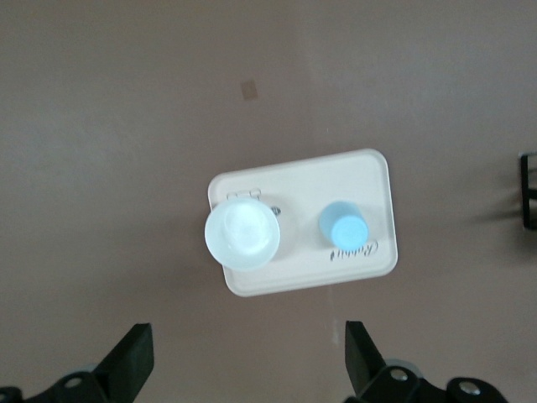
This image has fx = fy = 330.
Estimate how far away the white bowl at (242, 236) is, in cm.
53.5
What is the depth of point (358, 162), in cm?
54.9
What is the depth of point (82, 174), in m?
0.568
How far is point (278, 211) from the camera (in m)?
0.567
